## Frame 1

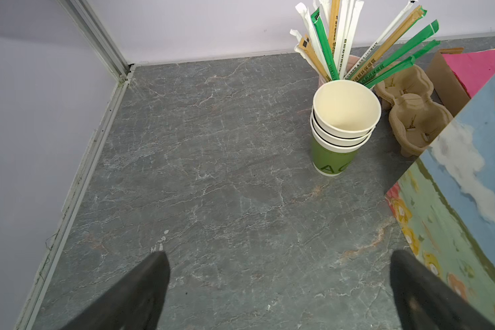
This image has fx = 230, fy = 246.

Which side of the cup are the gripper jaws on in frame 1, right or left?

Left.

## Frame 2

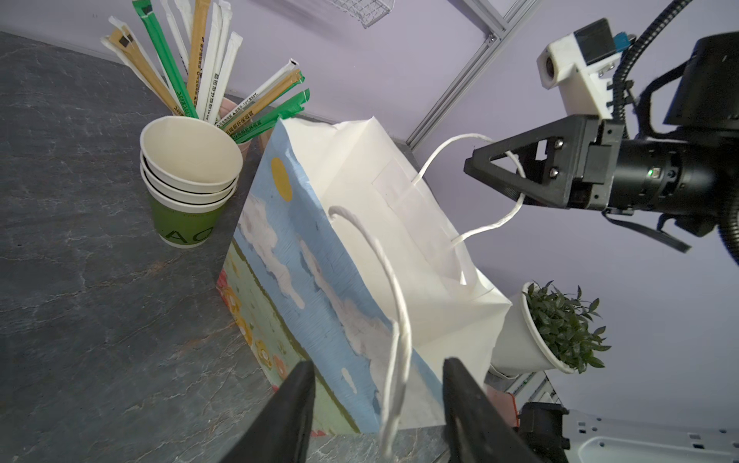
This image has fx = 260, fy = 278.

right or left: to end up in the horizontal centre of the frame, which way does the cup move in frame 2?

Right.

